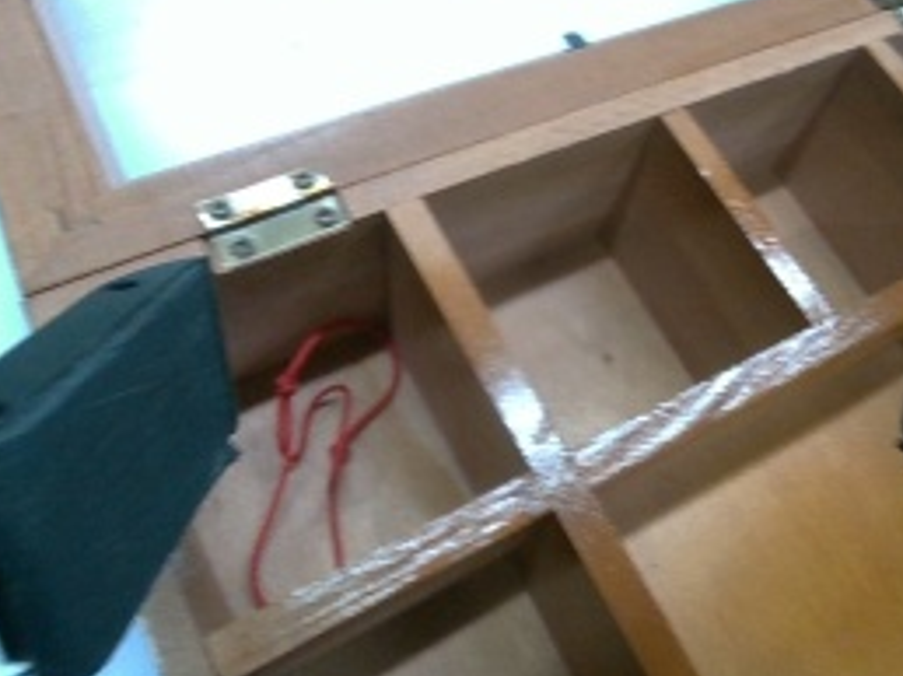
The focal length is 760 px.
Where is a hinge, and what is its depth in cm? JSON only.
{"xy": [267, 218], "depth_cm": 13.9}
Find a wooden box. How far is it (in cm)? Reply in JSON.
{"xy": [624, 232], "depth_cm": 19.6}
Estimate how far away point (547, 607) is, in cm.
15.7
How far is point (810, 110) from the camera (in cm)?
20.2
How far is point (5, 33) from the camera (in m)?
0.158
